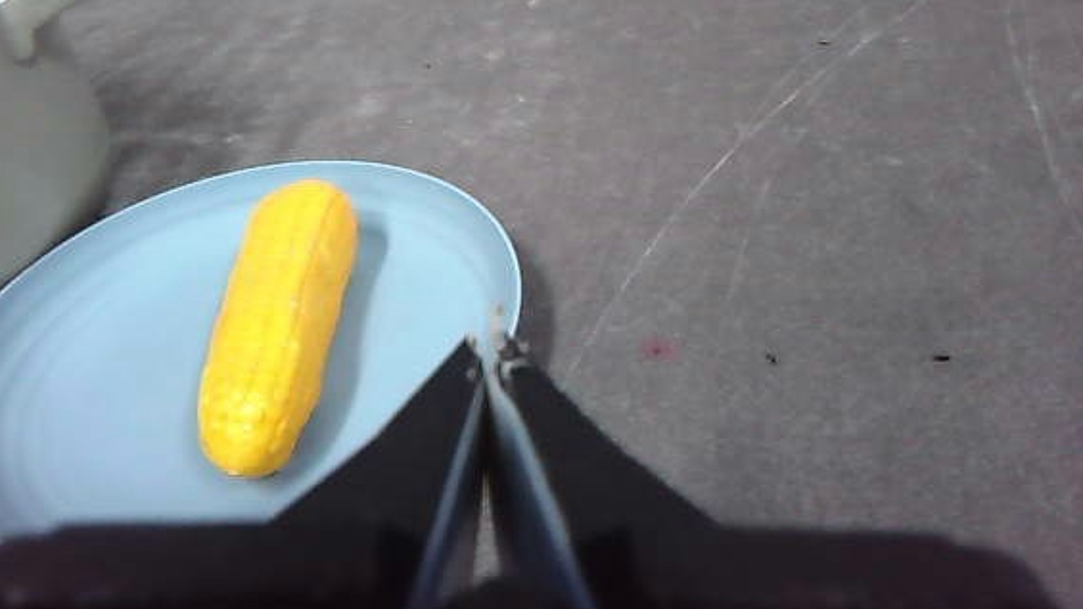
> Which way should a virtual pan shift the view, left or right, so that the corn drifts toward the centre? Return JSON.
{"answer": "left"}
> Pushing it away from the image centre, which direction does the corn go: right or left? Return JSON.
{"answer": "left"}
